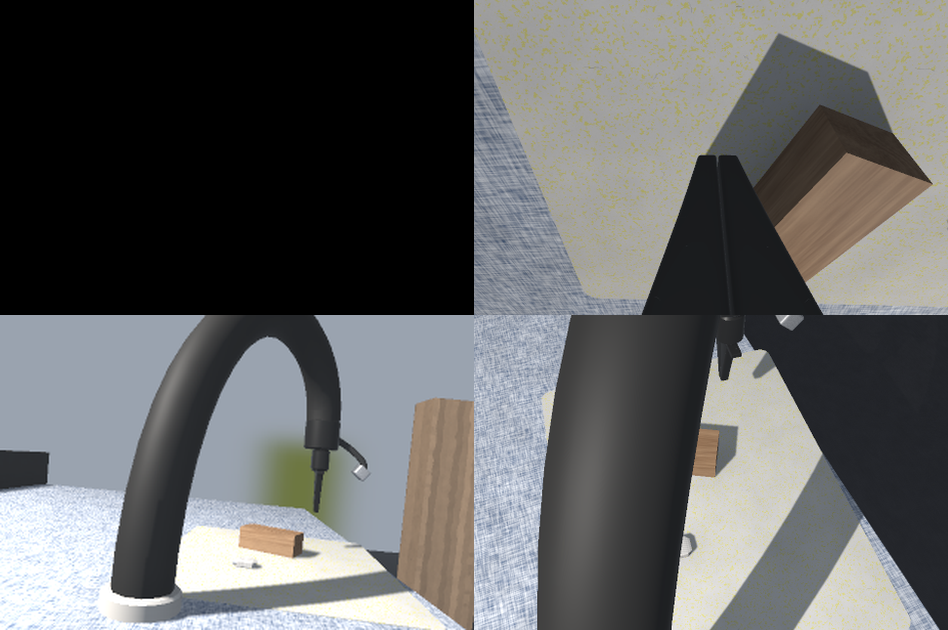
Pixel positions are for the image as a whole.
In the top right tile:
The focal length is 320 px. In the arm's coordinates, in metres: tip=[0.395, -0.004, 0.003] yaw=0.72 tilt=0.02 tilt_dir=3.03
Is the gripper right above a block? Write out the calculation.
Block: at (835, 187)
Where the gripper would land: (710, 64)
Error right in the image: about 0.067 m
Error up in the image: about -0.048 m
Image right, in the arm's axes = (cos(yaw), sin(yaw)) = (cos(0.72), sin(0.72)) = (0.752, 0.659)
Image up, in the arm's axes = (-sin(yaw), cos(yaw)) = (-0.659, 0.752)
Move = error right * image right + error up * image up = 0.067 * (0.752, 0.659) + (-0.048) * (-0.659, 0.752) = (0.082, 0.008) m
New position = tip + move = (0.395, -0.004) + (0.082, 0.008) = (0.477, 0.004) m
Distance to move = sqrt(0.082^2 + 0.008^2) = 0.082 m
Lined up (within 0.02 m)? 0.082 >= 0.02, so no
